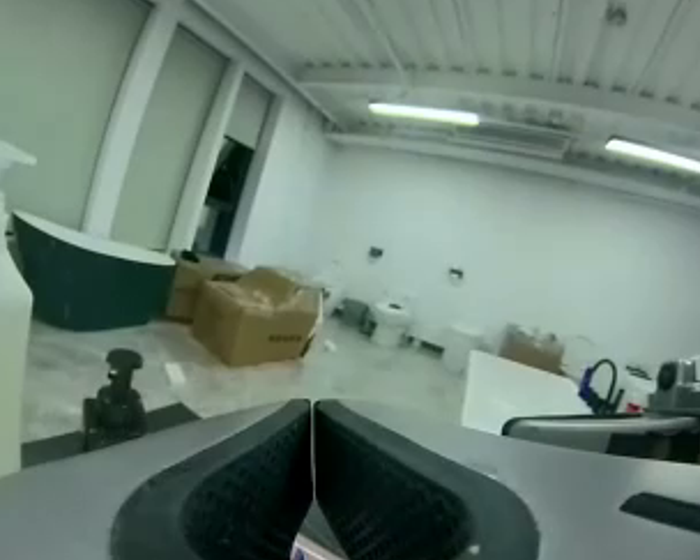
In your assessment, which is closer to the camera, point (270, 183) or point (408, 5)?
point (408, 5)

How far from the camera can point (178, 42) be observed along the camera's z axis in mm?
2513

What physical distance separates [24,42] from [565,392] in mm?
4207

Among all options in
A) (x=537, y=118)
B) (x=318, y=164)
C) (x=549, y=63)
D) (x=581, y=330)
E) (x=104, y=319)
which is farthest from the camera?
(x=318, y=164)

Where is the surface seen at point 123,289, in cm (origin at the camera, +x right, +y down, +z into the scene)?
(-155.3, 9.9, 211.5)

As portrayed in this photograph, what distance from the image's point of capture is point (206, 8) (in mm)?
2338

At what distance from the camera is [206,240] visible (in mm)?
3913

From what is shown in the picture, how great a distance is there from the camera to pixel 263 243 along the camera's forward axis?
14.139 ft

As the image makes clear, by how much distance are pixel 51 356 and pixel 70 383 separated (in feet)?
0.935

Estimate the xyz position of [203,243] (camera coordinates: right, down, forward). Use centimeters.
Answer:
(-174.0, -41.8, 390.6)

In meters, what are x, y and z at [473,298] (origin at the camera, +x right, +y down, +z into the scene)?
(1.556, 0.249, 4.385)

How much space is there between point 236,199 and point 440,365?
123.69 inches

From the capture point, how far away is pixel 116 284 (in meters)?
2.053

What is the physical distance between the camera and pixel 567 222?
3.960 m

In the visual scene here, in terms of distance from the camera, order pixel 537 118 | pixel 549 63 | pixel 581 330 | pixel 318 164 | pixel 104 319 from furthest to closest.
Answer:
pixel 318 164
pixel 581 330
pixel 537 118
pixel 549 63
pixel 104 319

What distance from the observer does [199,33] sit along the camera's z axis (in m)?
2.578

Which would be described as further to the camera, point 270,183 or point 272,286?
point 270,183

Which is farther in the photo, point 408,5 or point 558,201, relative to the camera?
point 558,201

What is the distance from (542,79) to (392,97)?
1.682 metres

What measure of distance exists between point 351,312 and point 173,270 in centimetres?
262.3

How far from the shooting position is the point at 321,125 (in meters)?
4.687

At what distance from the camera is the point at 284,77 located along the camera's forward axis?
352.3cm

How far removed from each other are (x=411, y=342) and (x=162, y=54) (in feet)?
14.172
